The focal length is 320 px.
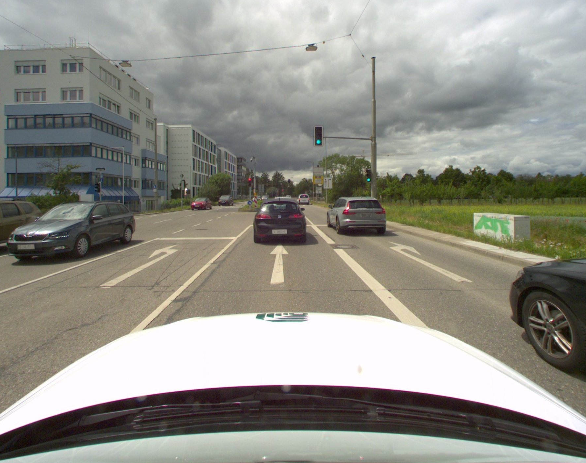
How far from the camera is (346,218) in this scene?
39.5 feet

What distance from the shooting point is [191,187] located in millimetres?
76025

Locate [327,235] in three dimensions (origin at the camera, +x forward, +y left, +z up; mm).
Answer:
(12234, -1293, -126)

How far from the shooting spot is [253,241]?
10570mm

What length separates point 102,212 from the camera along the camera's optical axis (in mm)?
11080

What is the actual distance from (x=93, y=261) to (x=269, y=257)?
4.20 meters

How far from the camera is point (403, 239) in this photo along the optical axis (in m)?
11.0

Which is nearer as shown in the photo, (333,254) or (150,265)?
(150,265)

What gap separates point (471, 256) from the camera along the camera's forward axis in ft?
25.9

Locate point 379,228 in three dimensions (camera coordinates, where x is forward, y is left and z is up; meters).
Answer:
(12.82, -3.39, 0.14)

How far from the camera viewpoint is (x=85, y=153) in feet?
140

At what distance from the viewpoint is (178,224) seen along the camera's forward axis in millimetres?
18016

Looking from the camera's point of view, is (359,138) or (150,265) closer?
(150,265)

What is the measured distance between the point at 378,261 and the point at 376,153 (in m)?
15.7

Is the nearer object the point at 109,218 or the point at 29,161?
the point at 109,218

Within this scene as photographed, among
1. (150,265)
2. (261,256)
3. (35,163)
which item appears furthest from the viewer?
(35,163)

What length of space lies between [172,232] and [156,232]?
3.49 feet

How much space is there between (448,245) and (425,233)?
218cm

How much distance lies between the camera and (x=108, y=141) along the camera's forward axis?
136 ft

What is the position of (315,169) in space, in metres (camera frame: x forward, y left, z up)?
(66.40, -4.71, 12.91)

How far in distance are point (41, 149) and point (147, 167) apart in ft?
55.3

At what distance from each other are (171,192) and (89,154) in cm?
3840

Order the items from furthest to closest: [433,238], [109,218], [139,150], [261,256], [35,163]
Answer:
[139,150] > [35,163] > [433,238] > [109,218] > [261,256]
